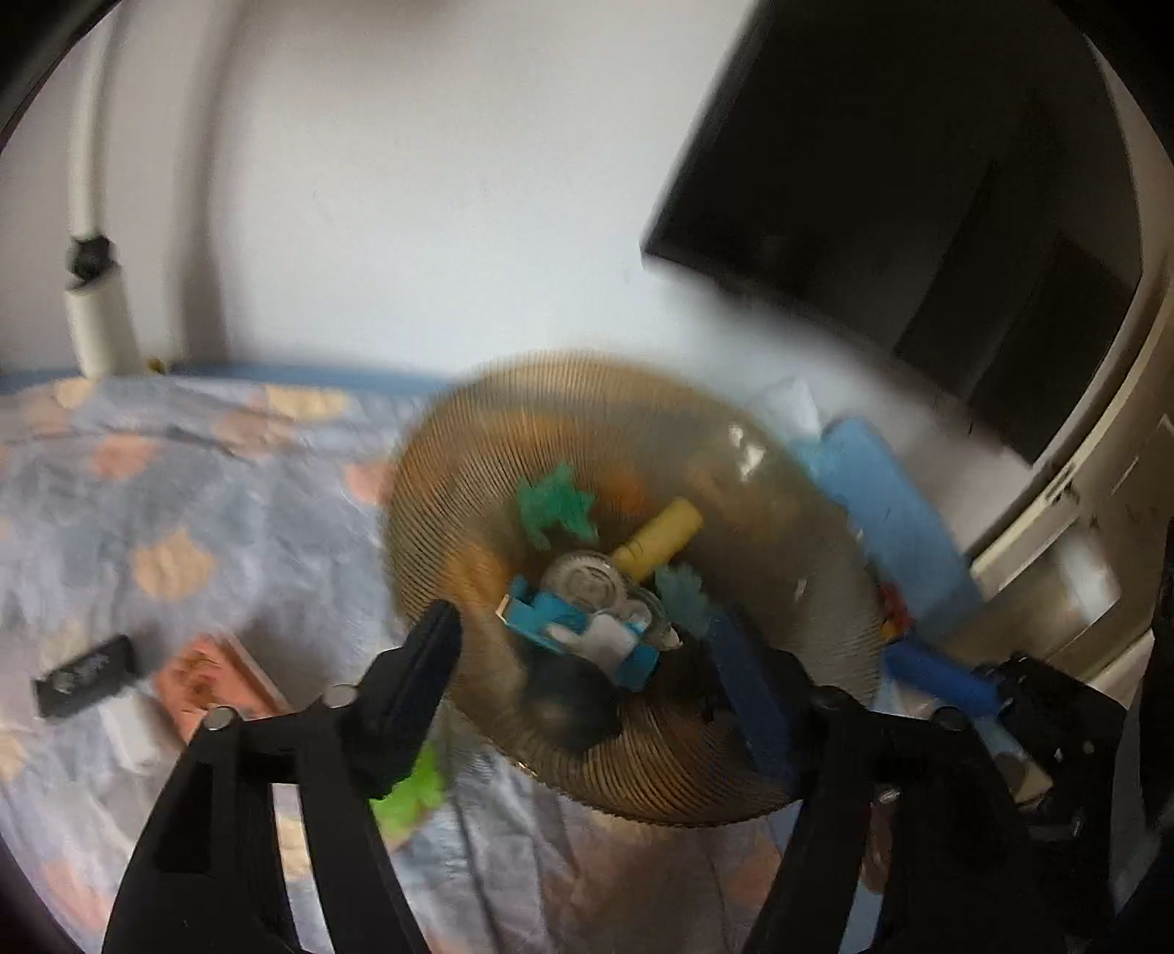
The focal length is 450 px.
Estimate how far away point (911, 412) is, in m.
0.49
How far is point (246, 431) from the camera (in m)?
0.22
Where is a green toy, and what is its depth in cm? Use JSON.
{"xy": [552, 501], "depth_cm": 26.0}
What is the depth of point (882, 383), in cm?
43.4
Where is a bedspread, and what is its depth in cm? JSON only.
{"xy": [218, 485], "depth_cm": 20.0}
